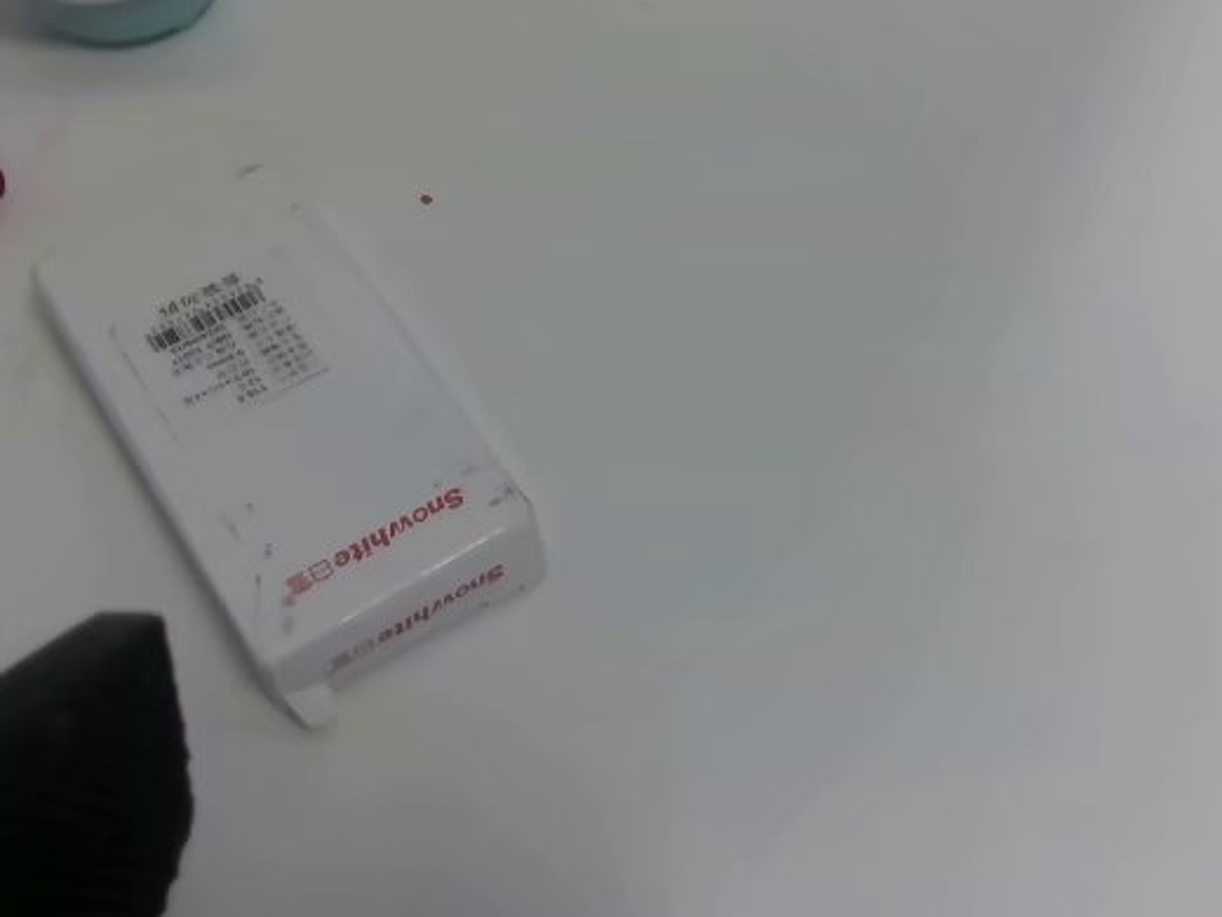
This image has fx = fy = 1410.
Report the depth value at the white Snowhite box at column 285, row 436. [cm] Approximately 34.5 cm
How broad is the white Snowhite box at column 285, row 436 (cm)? Approximately 7.0 cm
